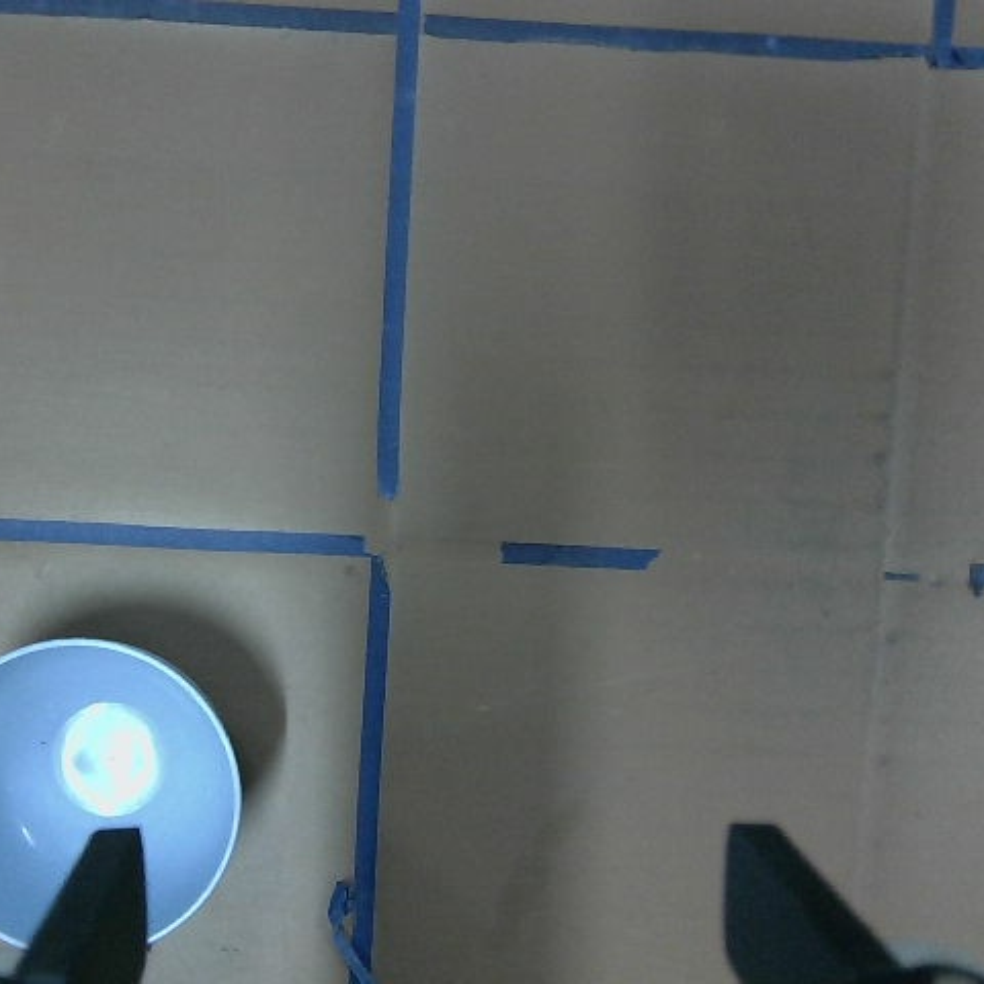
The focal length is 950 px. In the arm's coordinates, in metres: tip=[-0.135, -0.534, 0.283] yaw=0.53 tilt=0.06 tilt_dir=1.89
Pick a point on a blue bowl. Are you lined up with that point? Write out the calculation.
Blue bowl: at (70, 739)
Going straight down, the gripper lands at: (386, 587)
Error right in the picture ≈ -0.150 m
Error up in the picture ≈ -0.071 m
Picture right, in the arm's axes = (cos(yaw), sin(yaw)) = (cos(0.53), sin(0.53)) = (0.863, 0.506)
Picture up, in the arm's axes = (-sin(yaw), cos(yaw)) = (-0.506, 0.863)
Move = error right × picture right + error up × picture up = -0.150 × (0.863, 0.506) + (-0.071) × (-0.506, 0.863) = (-0.094, -0.137) m
New position = tip + move = (-0.135, -0.534) + (-0.094, -0.137) = (-0.229, -0.671) m
Distance to move = √((-0.094)² + (-0.137)²) = 0.166 m
Lined up (within 0.02 m)? 0.166 ≥ 0.02, so no
